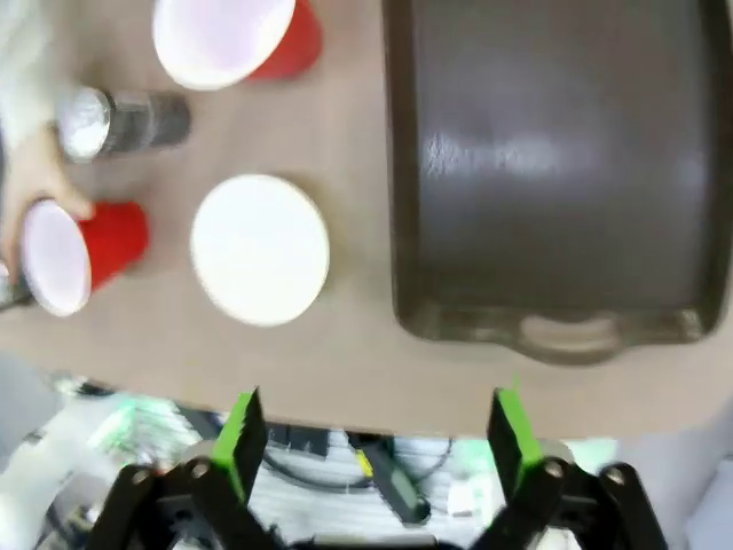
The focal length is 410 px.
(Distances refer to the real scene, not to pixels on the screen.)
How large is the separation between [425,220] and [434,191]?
2.4 centimetres

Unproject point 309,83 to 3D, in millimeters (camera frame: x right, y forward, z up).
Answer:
(-46, 302, 158)

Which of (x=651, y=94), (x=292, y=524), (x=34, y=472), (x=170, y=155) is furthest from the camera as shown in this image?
(x=292, y=524)

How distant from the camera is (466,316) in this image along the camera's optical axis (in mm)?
330

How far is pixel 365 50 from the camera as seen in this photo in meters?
0.286

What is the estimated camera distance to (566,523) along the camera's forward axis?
0.315 ft

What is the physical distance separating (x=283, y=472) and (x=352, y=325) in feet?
1.347

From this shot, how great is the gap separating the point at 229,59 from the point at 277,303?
182 mm

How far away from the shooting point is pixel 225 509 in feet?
0.272

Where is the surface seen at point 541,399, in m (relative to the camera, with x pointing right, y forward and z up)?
(0.158, 0.346, -0.106)

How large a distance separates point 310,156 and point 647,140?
0.884 ft

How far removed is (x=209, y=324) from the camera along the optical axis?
39.6 cm

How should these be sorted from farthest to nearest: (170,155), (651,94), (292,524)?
(292,524) > (170,155) > (651,94)

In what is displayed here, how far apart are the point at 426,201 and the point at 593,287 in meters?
0.153

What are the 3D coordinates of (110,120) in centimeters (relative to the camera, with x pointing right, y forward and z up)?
(-17.7, 23.3, 11.2)

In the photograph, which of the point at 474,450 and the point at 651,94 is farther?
the point at 474,450

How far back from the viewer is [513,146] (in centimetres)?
28.4

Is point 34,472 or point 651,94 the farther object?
point 34,472

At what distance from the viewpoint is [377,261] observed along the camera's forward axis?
0.338m

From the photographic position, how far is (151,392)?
1.480 ft

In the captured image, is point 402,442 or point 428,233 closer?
point 428,233

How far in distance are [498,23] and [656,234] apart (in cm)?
20.5

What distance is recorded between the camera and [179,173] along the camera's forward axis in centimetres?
35.2
